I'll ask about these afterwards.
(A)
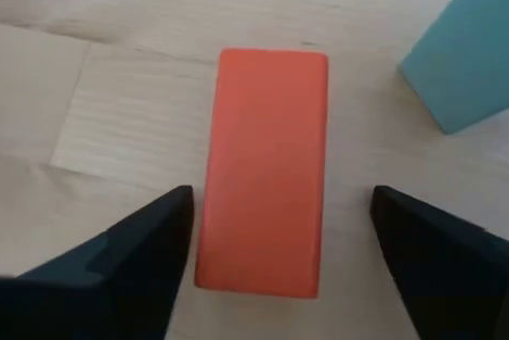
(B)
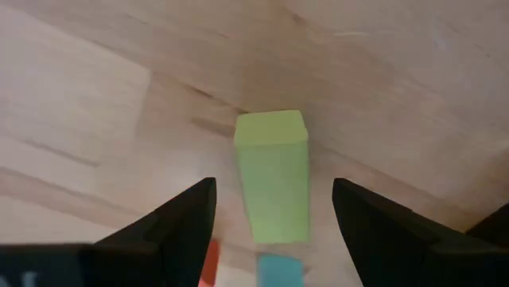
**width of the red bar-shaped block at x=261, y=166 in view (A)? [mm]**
31

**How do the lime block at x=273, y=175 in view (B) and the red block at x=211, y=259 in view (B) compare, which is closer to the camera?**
lime block

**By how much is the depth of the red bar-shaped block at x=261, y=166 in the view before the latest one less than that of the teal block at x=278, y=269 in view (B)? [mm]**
76

